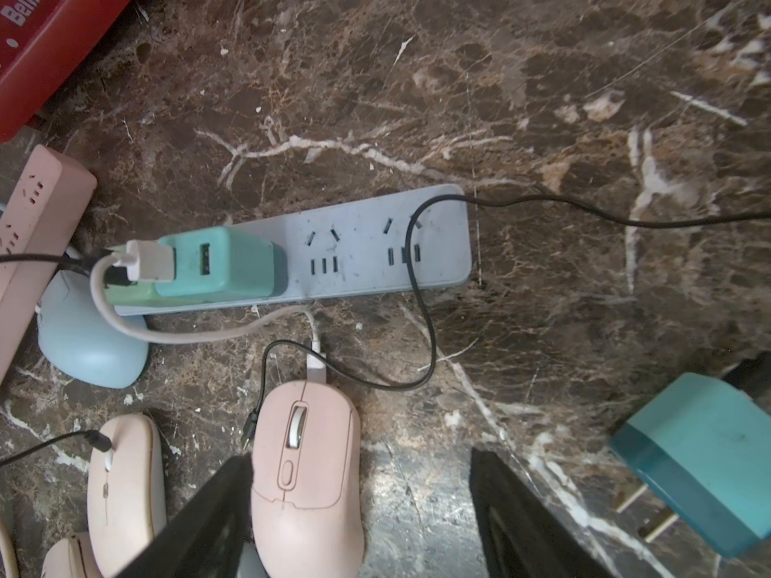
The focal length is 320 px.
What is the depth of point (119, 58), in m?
0.28
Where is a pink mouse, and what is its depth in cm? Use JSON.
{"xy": [307, 524], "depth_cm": 15.6}
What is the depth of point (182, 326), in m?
0.23
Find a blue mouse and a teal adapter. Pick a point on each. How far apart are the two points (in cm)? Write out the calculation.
Blue mouse: at (85, 348), depth ≈ 21.9 cm
Teal adapter: at (223, 259), depth ≈ 13.2 cm
Difference in the image plane ≈ 13.9 cm
Depth difference = 21.9 − 13.2 = 8.7 cm
Total distance = √(difference in the image plane² + depth difference²) = √(13.9² + 8.7²) = 16.4 cm
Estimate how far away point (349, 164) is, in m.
0.20
